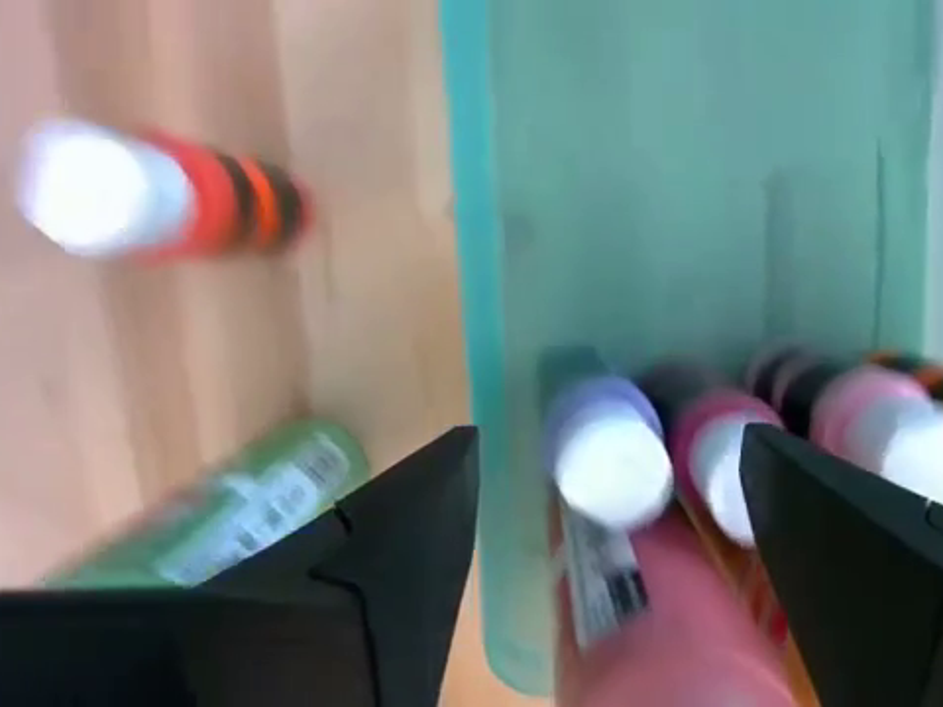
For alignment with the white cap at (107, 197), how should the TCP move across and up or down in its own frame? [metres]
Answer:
To line the gripper up with the white cap at (107, 197) in its own frame, it should move 0.110 m to the left and 0.038 m up.
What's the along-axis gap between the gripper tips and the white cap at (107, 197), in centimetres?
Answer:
Something like 4.5 cm.
